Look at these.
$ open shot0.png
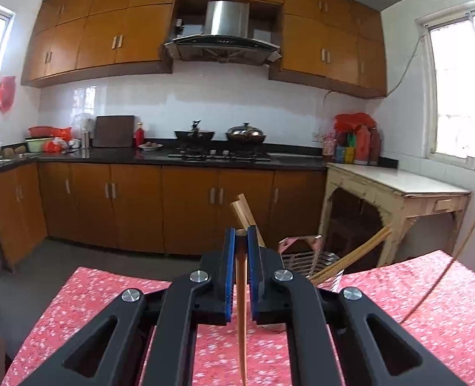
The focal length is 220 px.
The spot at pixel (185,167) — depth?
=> 1.35 m
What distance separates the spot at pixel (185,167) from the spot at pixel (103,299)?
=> 1.07 m
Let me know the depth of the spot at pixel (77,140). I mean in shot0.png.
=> 1.61 m
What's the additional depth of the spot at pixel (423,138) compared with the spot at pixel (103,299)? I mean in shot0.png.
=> 0.87 m
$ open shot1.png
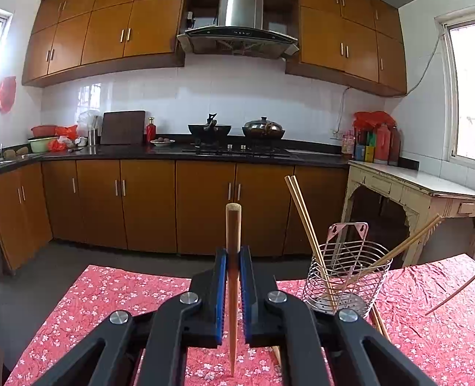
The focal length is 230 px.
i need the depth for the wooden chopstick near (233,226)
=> 0.10 m
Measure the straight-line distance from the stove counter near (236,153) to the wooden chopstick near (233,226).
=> 1.32 m
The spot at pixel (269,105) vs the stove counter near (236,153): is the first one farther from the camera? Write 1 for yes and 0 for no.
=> 1
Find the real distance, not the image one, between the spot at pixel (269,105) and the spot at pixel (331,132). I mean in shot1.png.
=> 0.61 m
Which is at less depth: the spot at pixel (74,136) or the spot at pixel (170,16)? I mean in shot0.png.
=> the spot at pixel (170,16)
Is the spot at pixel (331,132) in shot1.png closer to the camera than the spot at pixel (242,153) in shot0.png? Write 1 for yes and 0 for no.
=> 0
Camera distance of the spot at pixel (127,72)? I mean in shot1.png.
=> 1.61 m
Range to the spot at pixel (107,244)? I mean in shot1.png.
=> 1.43 m
